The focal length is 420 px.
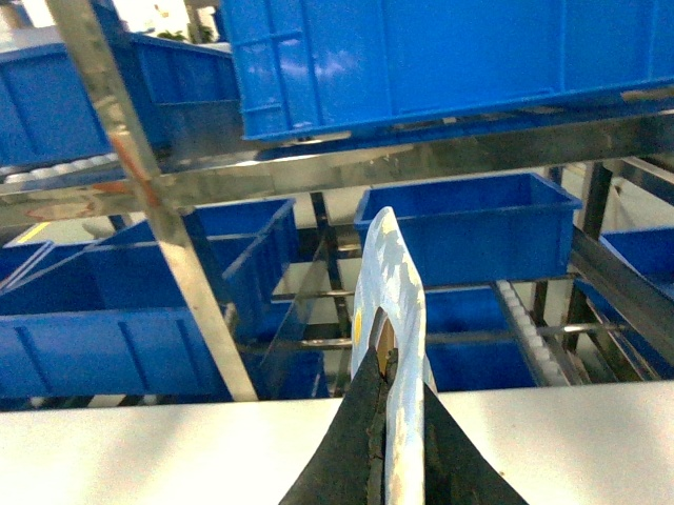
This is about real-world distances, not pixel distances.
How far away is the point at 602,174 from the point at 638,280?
1.175 feet

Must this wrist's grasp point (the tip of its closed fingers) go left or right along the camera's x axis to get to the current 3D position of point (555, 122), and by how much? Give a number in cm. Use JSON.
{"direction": "right", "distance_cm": 17.7}

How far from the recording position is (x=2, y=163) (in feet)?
2.422

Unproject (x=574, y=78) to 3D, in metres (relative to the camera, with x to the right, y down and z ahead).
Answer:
(0.186, -0.147, 0.333)

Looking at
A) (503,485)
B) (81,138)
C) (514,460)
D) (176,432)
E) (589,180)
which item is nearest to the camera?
(503,485)

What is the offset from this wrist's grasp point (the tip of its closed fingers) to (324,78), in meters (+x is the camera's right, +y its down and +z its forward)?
(-0.024, -0.177, 0.251)

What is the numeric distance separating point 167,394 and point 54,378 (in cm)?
20.9

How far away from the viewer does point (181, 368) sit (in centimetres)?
68.0

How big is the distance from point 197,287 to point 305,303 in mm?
499

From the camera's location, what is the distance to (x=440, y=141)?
0.370m

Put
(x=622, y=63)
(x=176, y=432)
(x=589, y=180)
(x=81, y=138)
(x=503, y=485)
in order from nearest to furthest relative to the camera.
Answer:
(x=503, y=485)
(x=622, y=63)
(x=176, y=432)
(x=81, y=138)
(x=589, y=180)

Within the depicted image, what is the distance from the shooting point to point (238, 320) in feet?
1.839

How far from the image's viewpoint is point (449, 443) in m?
0.069

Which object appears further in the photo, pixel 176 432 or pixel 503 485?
pixel 176 432

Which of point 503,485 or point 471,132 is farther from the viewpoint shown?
point 471,132

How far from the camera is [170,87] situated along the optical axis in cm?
75.4

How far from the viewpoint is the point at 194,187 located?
0.418m

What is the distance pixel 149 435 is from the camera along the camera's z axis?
1.919 ft

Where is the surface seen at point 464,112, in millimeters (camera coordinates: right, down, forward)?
(103, -125, 350)

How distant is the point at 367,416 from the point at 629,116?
391mm

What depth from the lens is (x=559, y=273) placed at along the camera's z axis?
914 mm

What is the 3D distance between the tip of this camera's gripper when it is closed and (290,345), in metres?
0.751

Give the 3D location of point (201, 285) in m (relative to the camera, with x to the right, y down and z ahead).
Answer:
(-0.165, 0.030, 0.491)

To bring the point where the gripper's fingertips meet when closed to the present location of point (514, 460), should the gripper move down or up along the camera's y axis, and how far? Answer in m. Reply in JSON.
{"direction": "down", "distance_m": 0.205}

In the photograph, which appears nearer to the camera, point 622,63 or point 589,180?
point 622,63

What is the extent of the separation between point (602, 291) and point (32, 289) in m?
1.180

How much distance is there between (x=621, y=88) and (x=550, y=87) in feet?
0.178
